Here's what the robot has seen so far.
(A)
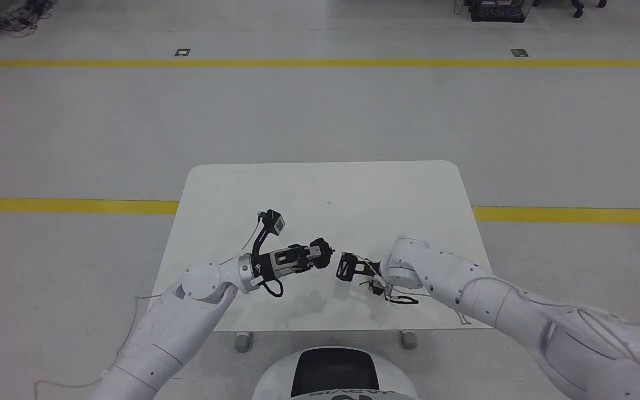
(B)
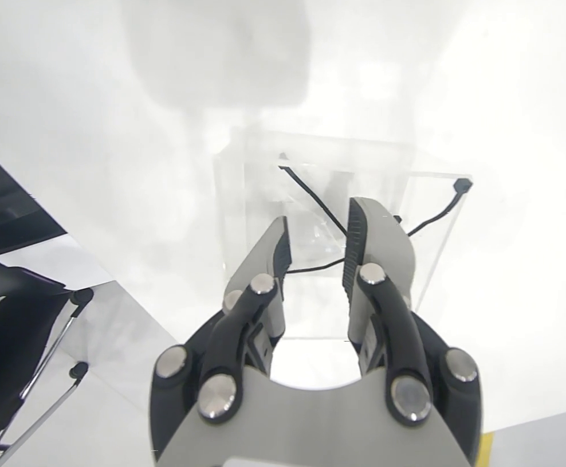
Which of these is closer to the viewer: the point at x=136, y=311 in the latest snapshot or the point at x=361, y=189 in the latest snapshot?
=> the point at x=361, y=189 in the latest snapshot
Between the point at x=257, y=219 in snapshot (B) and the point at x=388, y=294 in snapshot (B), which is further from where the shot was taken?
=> the point at x=257, y=219 in snapshot (B)
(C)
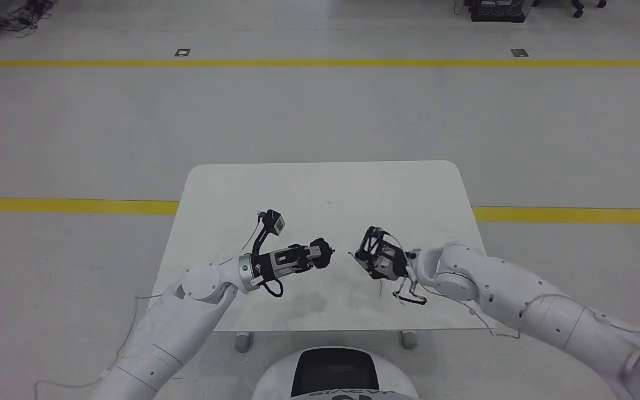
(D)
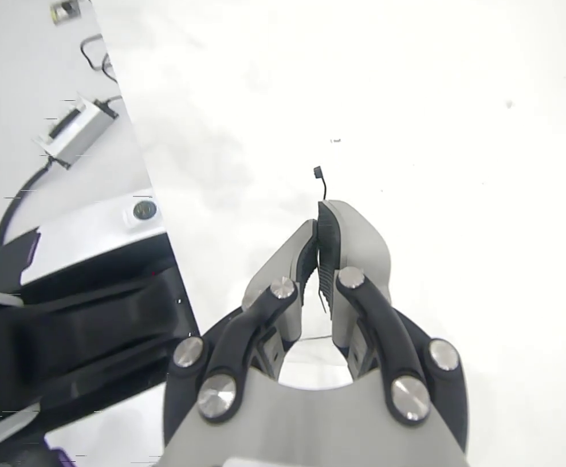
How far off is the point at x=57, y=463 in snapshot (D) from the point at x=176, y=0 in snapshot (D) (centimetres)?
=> 85.3 cm
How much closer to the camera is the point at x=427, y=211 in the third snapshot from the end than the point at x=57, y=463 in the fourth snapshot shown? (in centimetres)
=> 45.9 cm
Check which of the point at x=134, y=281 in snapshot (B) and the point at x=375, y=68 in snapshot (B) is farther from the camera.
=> the point at x=134, y=281 in snapshot (B)
